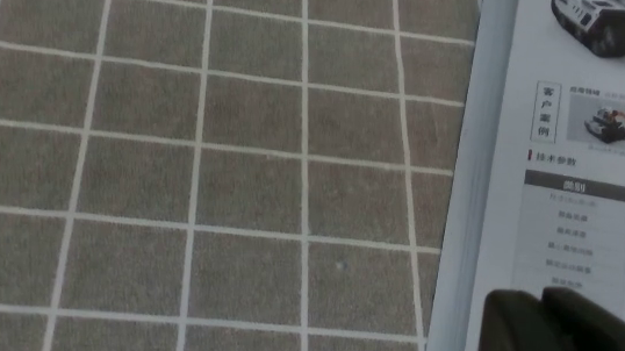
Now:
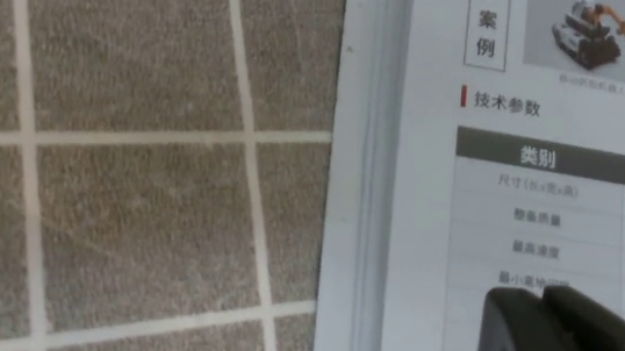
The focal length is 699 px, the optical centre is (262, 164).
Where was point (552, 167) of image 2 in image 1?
[582, 192]
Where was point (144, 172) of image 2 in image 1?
[354, 177]
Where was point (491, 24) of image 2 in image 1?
[547, 120]
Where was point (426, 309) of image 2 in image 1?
[503, 257]
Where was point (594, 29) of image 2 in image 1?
[611, 123]
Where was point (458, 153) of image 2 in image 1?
[525, 183]
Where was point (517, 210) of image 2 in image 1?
[560, 212]
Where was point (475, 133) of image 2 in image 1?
[536, 173]
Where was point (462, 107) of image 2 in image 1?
[529, 160]
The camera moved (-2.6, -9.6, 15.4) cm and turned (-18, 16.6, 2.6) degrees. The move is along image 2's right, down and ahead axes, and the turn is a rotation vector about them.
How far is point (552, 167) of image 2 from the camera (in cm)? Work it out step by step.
In image 1: (582, 192)
Lens distortion: small
With the camera's turn undone = (582, 192) rotated by (18, -16.6, -2.6) degrees = (362, -37)
Shift in y = -37 - 167 = -204 px
Pixels from centre = -37 - 164 = -201 px
Depth = (focal length · move down - pixels from centre · move ahead) / shift = (699 · (-9.6) - (-201) · 15.4) / (-204) = (-6710.4 - (-3095.4)) / (-204) = -3615 / (-204) = 17.7 cm
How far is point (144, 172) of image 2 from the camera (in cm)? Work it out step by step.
In image 1: (354, 177)
Lens distortion: small
With the camera's turn undone = (354, 177) rotated by (18, -16.6, -2.6) degrees = (143, -51)
Shift in y = -51 - 172 = -223 px
Pixels from centre = -51 - 164 = -215 px
Depth = (focal length · move down - pixels from centre · move ahead) / shift = (699 · (-9.6) - (-215) · 15.4) / (-223) = (-6710.4 - (-3311)) / (-223) = -3399.4 / (-223) = 15.2 cm
